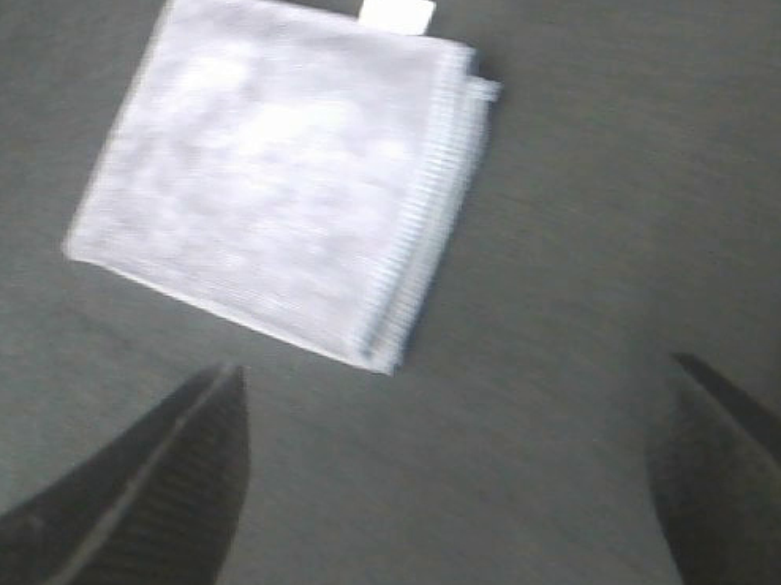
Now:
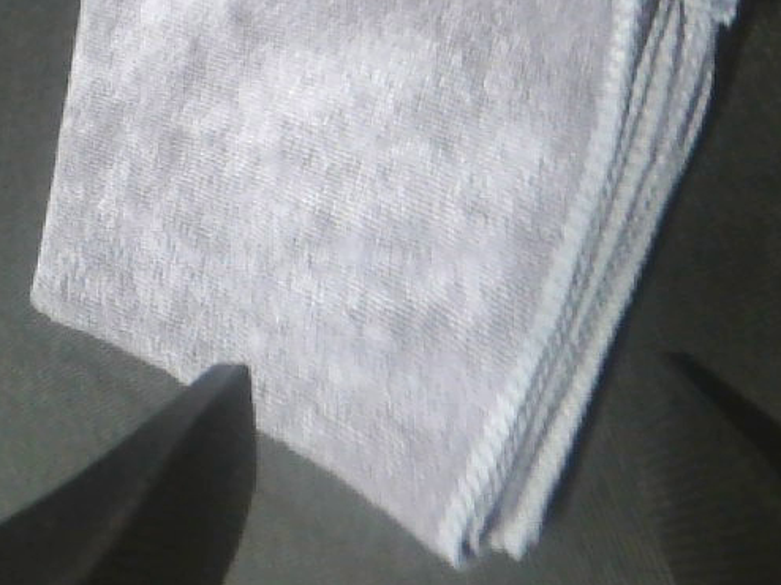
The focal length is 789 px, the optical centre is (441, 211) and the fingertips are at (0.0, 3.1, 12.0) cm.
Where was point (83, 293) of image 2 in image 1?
[111, 243]
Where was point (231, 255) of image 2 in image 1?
[224, 214]
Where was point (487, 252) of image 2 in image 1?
[377, 201]
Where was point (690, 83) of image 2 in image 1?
[475, 126]
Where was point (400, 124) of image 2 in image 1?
[334, 142]
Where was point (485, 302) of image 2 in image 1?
[375, 225]
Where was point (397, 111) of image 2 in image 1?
[332, 136]
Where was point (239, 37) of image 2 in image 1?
[245, 98]
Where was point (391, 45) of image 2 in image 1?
[334, 105]
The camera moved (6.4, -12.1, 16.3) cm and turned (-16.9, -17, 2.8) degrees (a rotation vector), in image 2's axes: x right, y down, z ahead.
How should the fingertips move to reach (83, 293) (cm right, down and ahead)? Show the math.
In image 1: (111, 243)
Lens distortion: small
Without the rotation = (111, 243) rotated by (16.9, 17, -2.8) degrees = (354, 21)
Parallax in y = 21 − 293 = -272 px
Pixels from centre = 21 − 211 = -190 px
Depth = (focal length × move down − pixels from centre × move ahead) ÷ parallax = (789 × (-12.1) − (-190) × 16.3) ÷ (-272) = (-9546.9 − (-3097)) ÷ (-272) = -6449.9 ÷ (-272) = 23.7 cm
Right of the camera = (x − centre x) × depth ÷ focal length = (83 − 441) × 23.7 ÷ 789 = -10.8 cm
Down from the camera = (y − centre y) × depth ÷ focal length = (293 − 211) × 23.7 ÷ 789 = 2.5 cm
From the fingertips = (right, down, depth) − fingertips = (-10.8, 2.5, 23.7) − (0.0, 3.1, 12.0) = (-10.8, -0.6, 11.7) cm
Would closing now pinch that exact spot? no
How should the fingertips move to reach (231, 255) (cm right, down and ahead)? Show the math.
In image 1: (224, 214)
Lens distortion: small
Without the rotation = (224, 214) rotated by (16.9, 17, -2.8) degrees = (456, -18)
Parallax in y = -18 − 255 = -273 px
Pixels from centre = -18 − 211 = -229 px
Depth = (focal length × move down − pixels from centre × move ahead) ÷ parallax = (789 × (-12.1) − (-229) × 16.3) ÷ (-273) = (-9546.9 − (-3732.7)) ÷ (-273) = -5814.2 ÷ (-273) = 21.3 cm
Right of the camera = (x − centre x) × depth ÷ focal length = (231 − 441) × 21.3 ÷ 789 = -5.7 cm
Down from the camera = (y − centre y) × depth ÷ focal length = (255 − 211) × 21.3 ÷ 789 = 1.2 cm
From the fingertips = (right, down, depth) − fingertips = (-5.7, 1.2, 21.3) − (0.0, 3.1, 12.0) = (-5.7, -1.9, 9.3) cm
Would closing now pinch that exact spot? no
